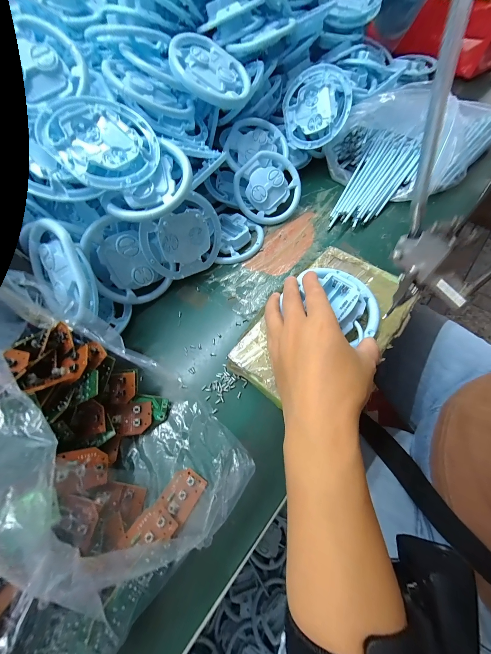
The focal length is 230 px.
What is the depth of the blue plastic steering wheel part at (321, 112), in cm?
36.7
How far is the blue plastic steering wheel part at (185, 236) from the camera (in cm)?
29.6
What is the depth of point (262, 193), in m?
0.351
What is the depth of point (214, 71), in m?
0.289
